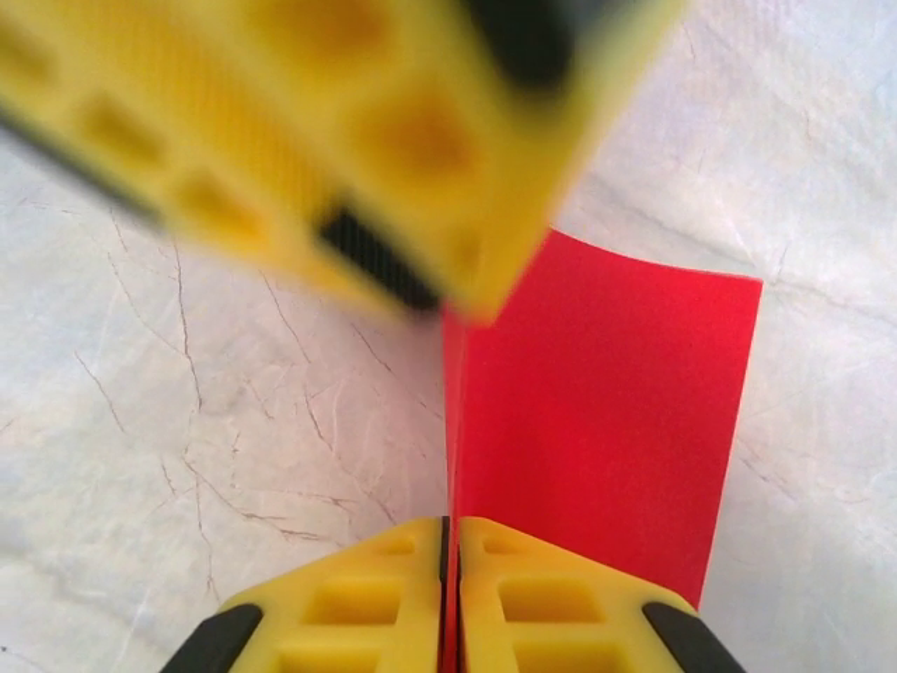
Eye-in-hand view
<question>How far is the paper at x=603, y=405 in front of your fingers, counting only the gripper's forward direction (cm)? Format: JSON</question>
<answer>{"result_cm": 5.4}</answer>
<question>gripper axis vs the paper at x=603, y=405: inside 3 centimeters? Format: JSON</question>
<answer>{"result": false}</answer>
